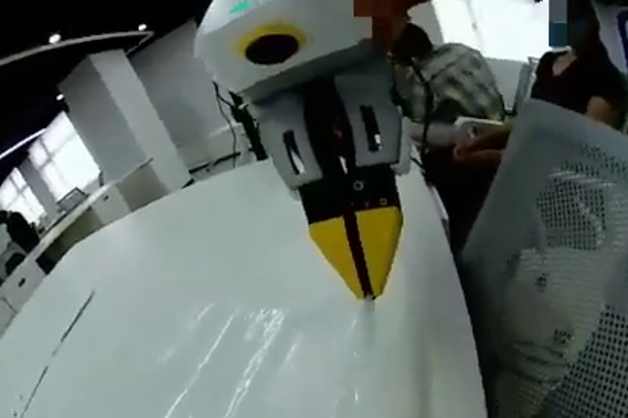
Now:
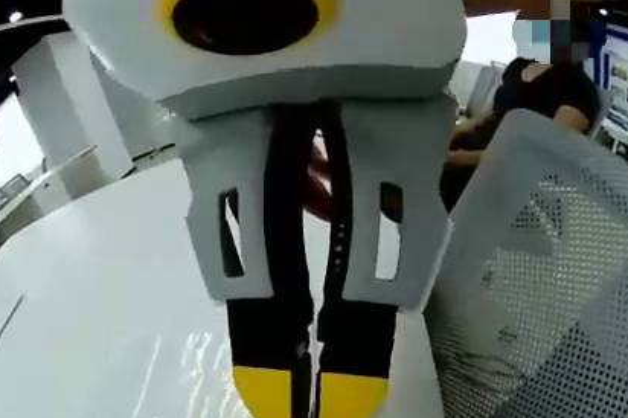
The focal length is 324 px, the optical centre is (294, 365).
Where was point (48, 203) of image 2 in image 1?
[107, 215]
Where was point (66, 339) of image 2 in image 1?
[137, 328]
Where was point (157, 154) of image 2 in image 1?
[213, 167]
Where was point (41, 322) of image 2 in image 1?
[112, 315]
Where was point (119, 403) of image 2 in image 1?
[187, 379]
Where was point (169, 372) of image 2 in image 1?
[235, 352]
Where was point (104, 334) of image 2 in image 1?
[174, 323]
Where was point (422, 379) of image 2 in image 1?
[461, 355]
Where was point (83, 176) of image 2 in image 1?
[141, 188]
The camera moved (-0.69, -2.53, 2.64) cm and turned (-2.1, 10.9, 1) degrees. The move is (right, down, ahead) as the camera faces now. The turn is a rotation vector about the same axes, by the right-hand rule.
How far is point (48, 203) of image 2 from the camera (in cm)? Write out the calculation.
Match in image 1: (107, 215)
Lens distortion: too large to triangulate
Depth by eye ≈ 214.3 cm
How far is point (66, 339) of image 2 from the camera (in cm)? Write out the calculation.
Match in image 1: (137, 328)
Lens distortion: too large to triangulate
Depth by eye ≈ 29.5 cm
